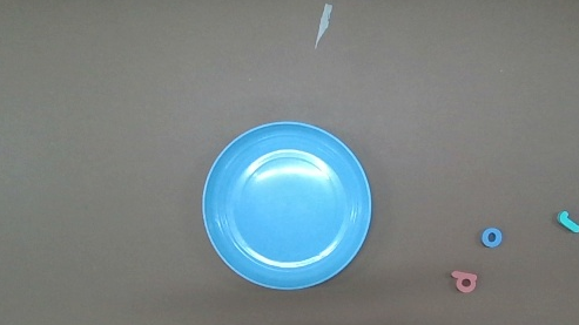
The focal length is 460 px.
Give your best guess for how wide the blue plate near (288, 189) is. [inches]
around 7.7 inches
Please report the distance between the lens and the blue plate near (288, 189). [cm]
around 55.2 centimeters
